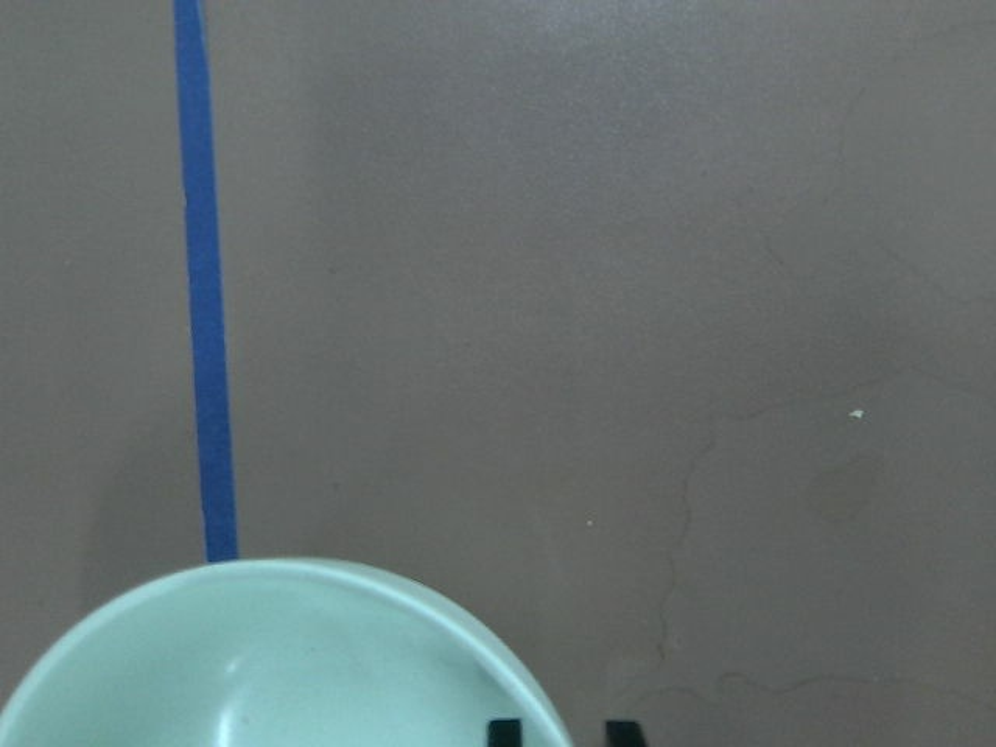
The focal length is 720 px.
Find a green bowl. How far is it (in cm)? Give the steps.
Location: (243, 652)
Edge pixels: (47, 652), (511, 652)
Size in the image = 511 − 47 = 464 px
Real size ≈ 10.8 cm
Distance = focal length × real size ÷ size in the image = 720 × 10.8 ÷ 464 = 16.8 cm
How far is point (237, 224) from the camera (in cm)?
20.4
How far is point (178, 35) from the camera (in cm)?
20.7
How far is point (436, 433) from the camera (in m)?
0.195
